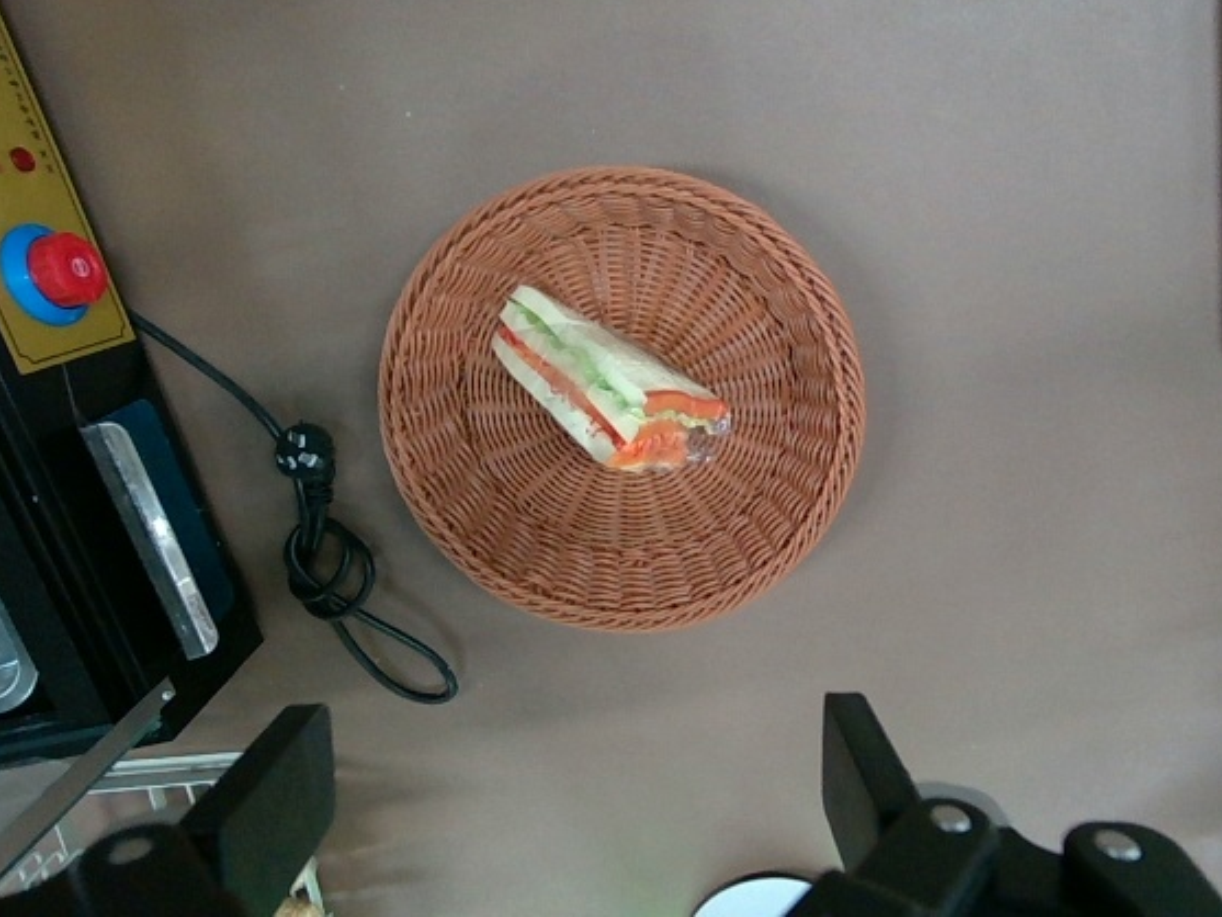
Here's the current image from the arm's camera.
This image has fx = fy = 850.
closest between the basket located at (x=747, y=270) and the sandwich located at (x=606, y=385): The sandwich.
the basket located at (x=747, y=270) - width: 29.3 centimeters.
